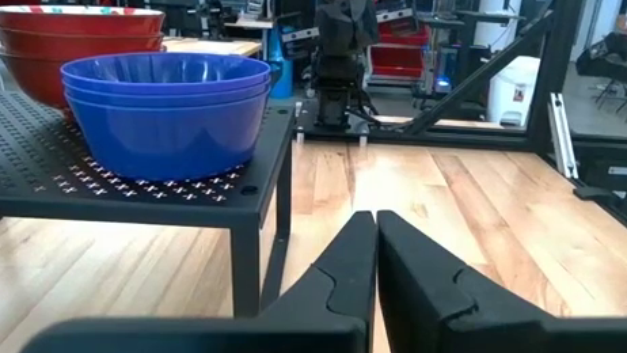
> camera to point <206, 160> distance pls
Approx. 258 mm
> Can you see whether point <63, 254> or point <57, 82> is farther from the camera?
Point <63, 254>
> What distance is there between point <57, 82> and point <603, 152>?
Approx. 830 mm
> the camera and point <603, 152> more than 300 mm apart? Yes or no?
Yes
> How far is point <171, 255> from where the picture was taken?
Approx. 438 mm
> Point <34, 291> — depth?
Approx. 381 mm
